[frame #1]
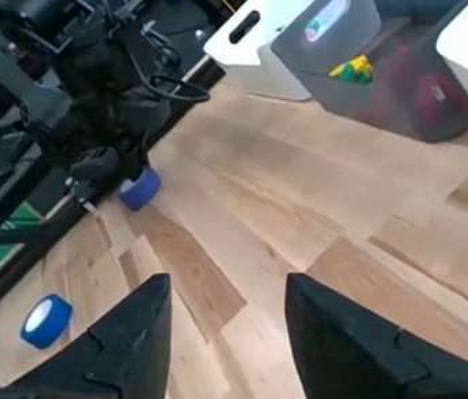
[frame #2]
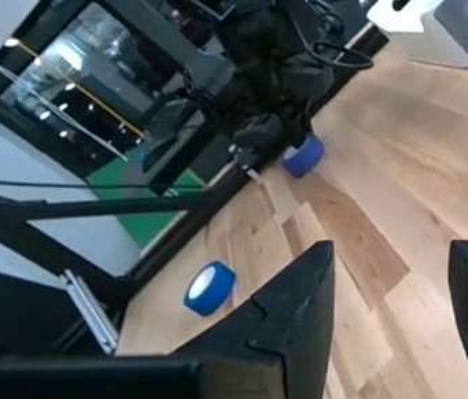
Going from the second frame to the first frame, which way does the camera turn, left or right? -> right
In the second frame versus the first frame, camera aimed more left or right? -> left
